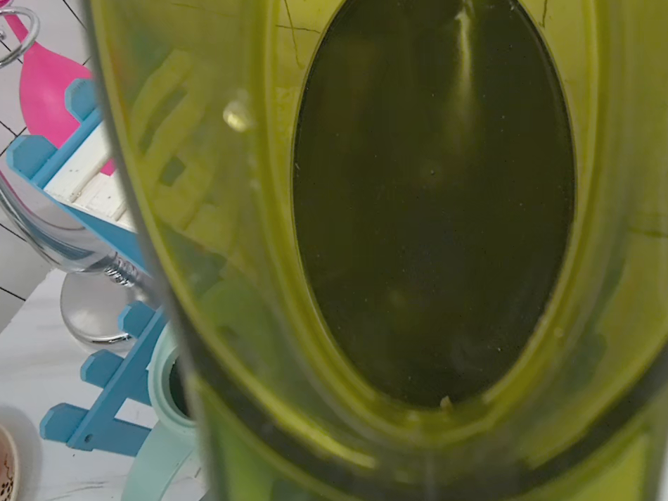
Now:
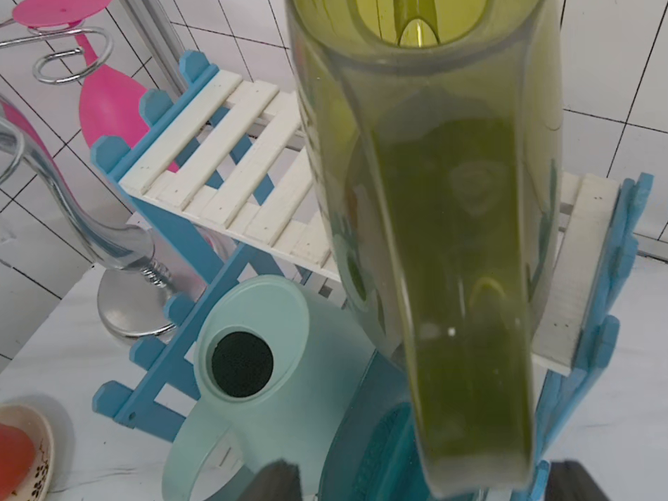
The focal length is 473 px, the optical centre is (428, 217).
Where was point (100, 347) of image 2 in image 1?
[67, 353]
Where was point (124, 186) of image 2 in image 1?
[50, 192]
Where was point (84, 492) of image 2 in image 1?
out of view
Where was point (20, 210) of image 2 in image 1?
out of view
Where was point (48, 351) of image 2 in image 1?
[11, 359]
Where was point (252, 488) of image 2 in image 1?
on the gripper
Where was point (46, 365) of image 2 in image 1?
[8, 374]
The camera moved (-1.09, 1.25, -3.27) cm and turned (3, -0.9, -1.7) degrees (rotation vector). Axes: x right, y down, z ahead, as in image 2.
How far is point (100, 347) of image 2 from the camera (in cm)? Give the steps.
In image 1: (67, 353)
Lens distortion: small, but non-square pixels can throw off triangulation
Estimated depth ≈ 53.5 cm
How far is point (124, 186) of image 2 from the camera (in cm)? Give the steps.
In image 1: (50, 192)
Lens distortion: small
Without the rotation = (50, 192) rotated by (-3, 0.9, 1.7) degrees = (63, 206)
Shift in x = 63 − 124 = -61 px
Pixels from centre = 63 − 428 = -365 px
Depth = (focal length × move right − pixels from centre × move ahead) ÷ shift = (473 × (-1.09) − (-365) × (-3.27)) ÷ (-61) = (-515.57 − 1193.55) ÷ (-61) = -1709.12 ÷ (-61) = 28.0 cm
